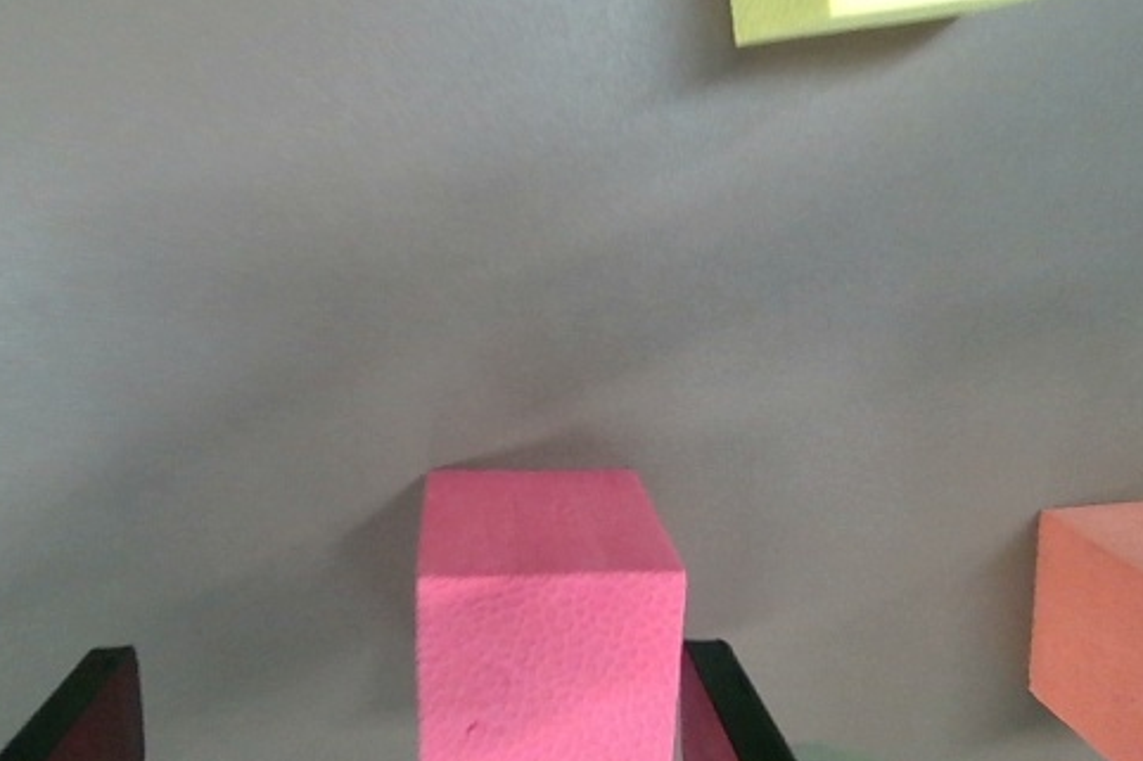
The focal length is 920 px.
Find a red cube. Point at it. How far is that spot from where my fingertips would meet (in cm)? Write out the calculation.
Where the fingertips would meet: at (412, 660), depth ~ 16.4 cm
Red cube: at (548, 636), depth ~ 20.9 cm
Ahead = object depth - fingertip depth = 20.9 - 16.4 = 4.5 cm
Right of the fingertips ~ 2.8 cm
Down from the fingertips ~ 1.1 cm
Distance = sqrt(ahead**2 + right**2 + down**2) = sqrt(4.5**2 + 2.8**2 + 1.1**2) = 5.4 cm
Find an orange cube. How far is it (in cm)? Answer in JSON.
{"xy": [1137, 641], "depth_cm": 23.4}
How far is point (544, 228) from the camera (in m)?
0.25
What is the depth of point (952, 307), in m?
0.25
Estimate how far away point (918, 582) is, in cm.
27.2
